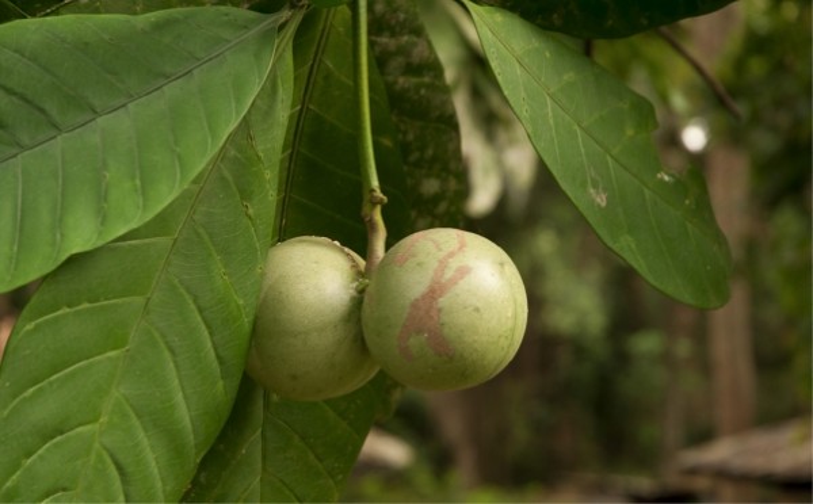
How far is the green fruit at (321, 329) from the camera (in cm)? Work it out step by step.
Opposite edges: (309, 235), (309, 401)
Actual span ≈ 5.4 cm
Apparent span = 401 − 235 = 166 px
Focal length ≈ 2070 px
Depth = focal length × actual span ÷ apparent span = 2070 × 5.4 ÷ 166 = 67.3 cm
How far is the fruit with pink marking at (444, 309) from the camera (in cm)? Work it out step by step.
Opposite edges: (361, 309), (528, 309)
Actual span ≈ 5.3 cm
Apparent span = 528 − 361 = 167 px
Depth = focal length × actual span ÷ apparent span = 2070 × 5.3 ÷ 167 = 65.7 cm
